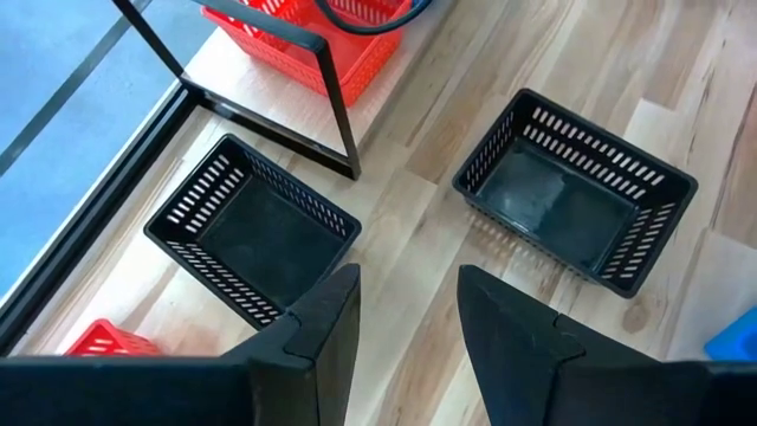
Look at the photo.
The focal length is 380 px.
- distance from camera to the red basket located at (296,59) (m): 0.30
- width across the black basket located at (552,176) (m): 0.11
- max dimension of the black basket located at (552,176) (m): 0.16
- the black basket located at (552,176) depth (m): 0.36
